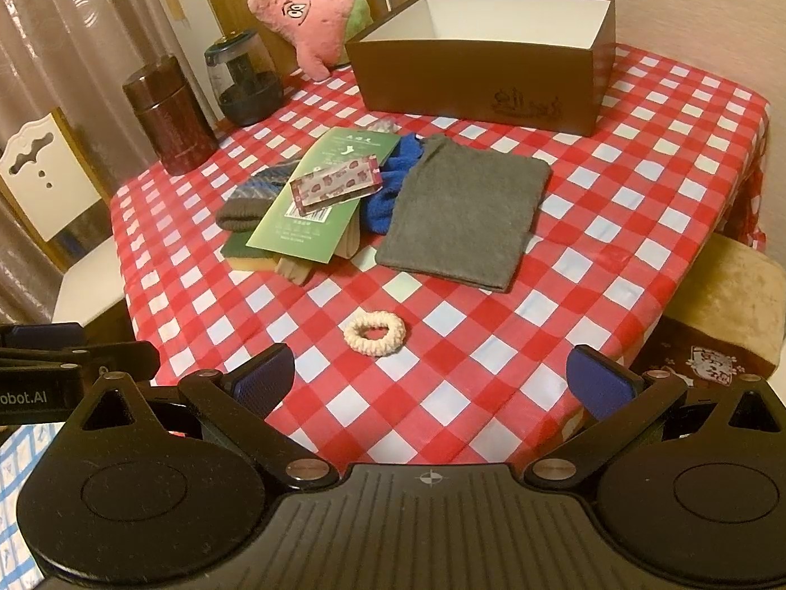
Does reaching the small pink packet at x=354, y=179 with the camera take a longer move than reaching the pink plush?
no
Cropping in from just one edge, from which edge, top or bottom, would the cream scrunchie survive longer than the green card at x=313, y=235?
top
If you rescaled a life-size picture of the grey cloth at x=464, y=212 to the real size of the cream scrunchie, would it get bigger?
no
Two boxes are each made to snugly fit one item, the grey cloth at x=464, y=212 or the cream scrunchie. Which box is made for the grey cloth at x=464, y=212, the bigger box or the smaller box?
the bigger box
